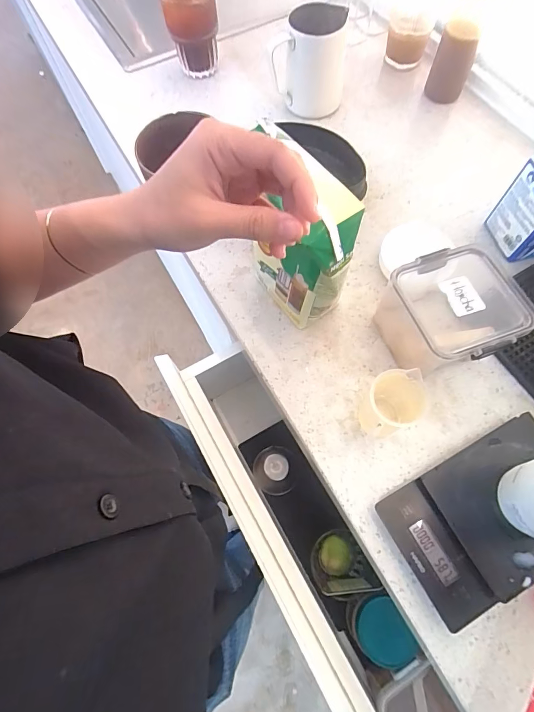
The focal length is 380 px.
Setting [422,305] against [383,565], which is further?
[422,305]

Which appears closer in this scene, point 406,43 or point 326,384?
point 326,384

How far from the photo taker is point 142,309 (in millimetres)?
1364

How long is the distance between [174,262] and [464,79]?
0.955 m

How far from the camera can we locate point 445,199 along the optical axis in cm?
52.4

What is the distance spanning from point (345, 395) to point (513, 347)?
0.205 meters

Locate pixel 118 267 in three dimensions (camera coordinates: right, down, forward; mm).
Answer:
(-552, -330, 1420)

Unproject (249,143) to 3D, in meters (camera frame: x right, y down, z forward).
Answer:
(-0.009, -0.107, 0.189)

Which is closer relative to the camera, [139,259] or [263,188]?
[263,188]

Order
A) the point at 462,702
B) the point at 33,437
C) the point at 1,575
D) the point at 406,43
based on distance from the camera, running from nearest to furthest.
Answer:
the point at 1,575 → the point at 33,437 → the point at 462,702 → the point at 406,43

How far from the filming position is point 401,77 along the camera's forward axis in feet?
2.050

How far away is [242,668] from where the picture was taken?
0.954m

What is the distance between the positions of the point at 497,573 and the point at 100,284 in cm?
143.1

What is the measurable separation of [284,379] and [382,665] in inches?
13.78

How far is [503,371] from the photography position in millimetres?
427

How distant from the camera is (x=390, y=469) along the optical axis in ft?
1.295

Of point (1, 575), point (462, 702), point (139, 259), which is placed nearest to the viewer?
point (1, 575)

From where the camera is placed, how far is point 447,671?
1.076 feet

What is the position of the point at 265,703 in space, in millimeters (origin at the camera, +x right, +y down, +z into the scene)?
(-3, 852, 927)

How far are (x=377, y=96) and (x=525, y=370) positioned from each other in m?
0.481

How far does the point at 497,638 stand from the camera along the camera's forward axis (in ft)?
1.098

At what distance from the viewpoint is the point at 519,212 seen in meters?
0.442

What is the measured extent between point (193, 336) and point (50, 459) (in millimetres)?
1223
